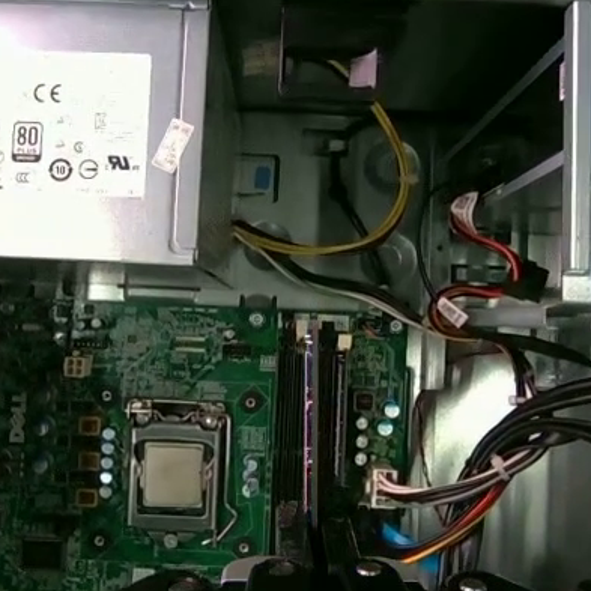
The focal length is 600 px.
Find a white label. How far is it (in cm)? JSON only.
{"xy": [176, 137], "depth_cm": 17.3}
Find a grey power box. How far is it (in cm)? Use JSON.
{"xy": [39, 125], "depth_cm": 17.3}
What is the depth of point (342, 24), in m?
0.175
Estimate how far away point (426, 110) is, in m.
0.303
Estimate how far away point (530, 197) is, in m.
0.232
